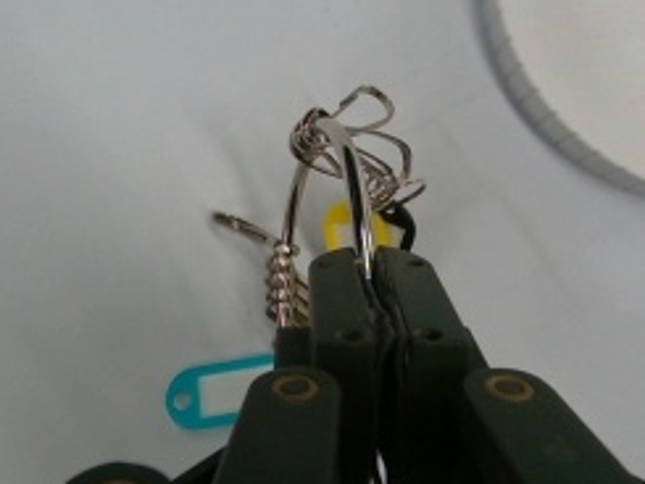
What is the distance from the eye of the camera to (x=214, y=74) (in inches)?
8.29

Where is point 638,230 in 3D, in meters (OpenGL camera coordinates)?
(0.115, 0.004, -0.208)

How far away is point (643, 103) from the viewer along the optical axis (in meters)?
0.20

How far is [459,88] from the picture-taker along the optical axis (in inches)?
8.30

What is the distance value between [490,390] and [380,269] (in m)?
0.05

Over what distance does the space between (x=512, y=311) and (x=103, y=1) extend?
187 millimetres

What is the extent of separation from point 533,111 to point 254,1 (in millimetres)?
109

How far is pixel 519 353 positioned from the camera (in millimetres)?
206

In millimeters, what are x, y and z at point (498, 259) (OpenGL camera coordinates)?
(64, -6, -208)

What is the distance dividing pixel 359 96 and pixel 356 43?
0.77 inches

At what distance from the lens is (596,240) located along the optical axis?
0.683 ft

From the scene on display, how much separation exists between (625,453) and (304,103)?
0.566 ft

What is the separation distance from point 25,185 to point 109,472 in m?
0.18

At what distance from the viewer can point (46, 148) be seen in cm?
20.9

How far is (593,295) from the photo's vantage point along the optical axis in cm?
20.7

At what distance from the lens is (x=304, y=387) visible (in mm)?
75

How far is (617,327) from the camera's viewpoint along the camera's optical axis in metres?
0.21

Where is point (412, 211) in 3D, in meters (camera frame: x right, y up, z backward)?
(0.032, 0.011, -0.209)
